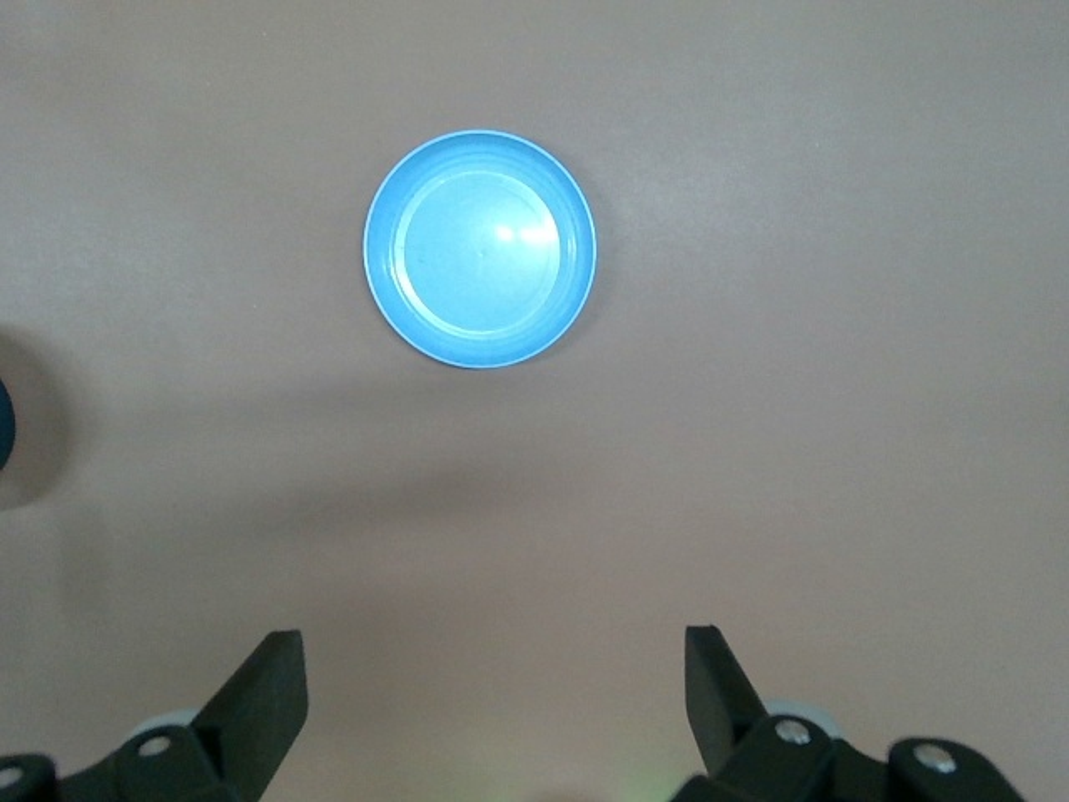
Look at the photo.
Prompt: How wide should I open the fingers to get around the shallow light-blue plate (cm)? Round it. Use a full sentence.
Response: Width-wise, the shallow light-blue plate comes in at 20 cm.

